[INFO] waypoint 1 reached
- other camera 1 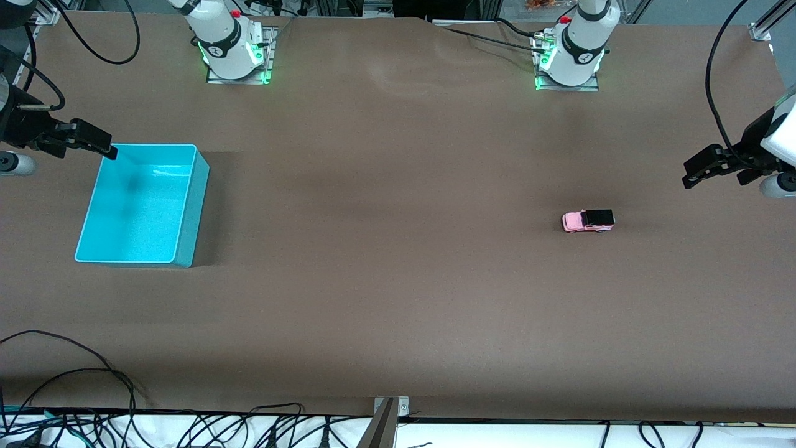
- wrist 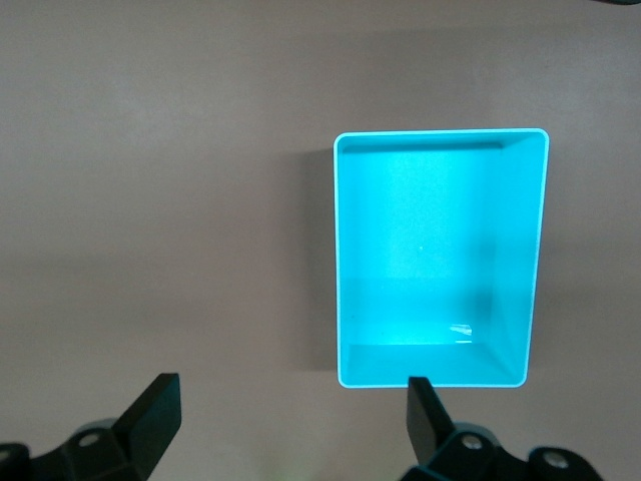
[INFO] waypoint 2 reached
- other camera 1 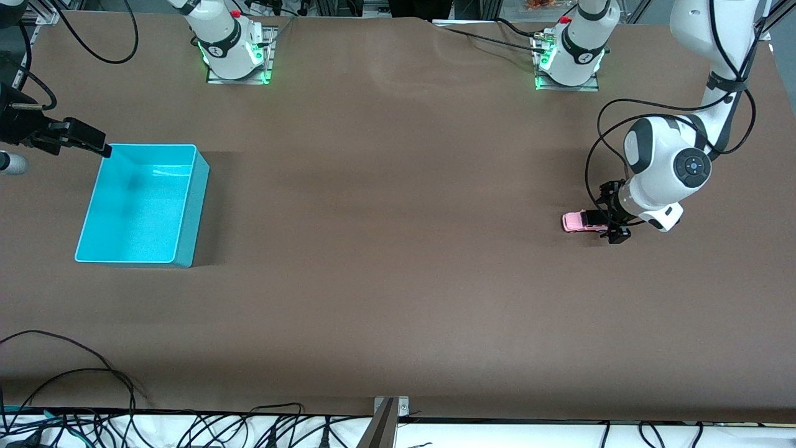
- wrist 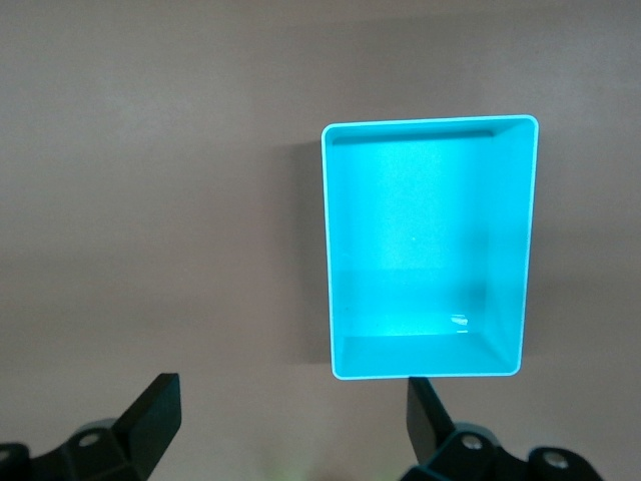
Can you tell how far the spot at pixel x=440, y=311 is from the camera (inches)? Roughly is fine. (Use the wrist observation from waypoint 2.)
22 inches
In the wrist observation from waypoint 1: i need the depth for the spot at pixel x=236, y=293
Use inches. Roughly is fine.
22 inches
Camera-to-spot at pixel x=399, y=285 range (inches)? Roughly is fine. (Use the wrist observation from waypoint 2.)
21 inches
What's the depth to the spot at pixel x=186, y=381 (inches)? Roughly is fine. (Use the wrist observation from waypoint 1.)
23 inches
